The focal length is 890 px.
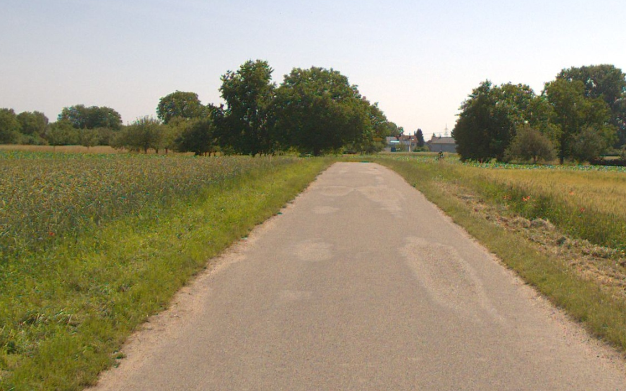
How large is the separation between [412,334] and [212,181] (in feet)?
51.7

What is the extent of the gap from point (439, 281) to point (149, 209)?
6.41 m

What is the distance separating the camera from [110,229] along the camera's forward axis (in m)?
11.9

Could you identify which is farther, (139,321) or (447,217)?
(447,217)

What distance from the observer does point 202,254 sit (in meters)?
11.7

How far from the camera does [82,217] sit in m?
11.9

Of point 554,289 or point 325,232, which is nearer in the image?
point 554,289

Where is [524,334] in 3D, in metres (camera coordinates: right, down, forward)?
(1.77, 1.11, 7.45)

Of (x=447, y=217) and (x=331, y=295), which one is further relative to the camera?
(x=447, y=217)

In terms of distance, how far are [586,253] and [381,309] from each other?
5024 millimetres

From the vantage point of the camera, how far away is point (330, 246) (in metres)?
13.3

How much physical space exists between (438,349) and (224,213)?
1141 centimetres

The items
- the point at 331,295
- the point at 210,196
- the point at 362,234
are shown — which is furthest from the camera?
the point at 210,196

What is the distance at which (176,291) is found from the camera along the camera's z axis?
9.21 metres

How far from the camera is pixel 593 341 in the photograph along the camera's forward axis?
729 cm

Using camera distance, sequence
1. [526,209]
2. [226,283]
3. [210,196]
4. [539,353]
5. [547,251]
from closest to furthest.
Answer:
[539,353] < [226,283] < [547,251] < [526,209] < [210,196]

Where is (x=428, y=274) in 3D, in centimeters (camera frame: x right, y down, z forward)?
(138, 90, 1070)

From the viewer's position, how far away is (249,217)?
1675cm

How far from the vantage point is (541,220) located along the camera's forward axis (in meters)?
15.7

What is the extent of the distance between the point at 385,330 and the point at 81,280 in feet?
10.9

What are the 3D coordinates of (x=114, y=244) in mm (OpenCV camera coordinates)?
(-2569, 597, 11827)

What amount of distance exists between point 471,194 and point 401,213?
5443 millimetres

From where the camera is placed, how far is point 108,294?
8.74m
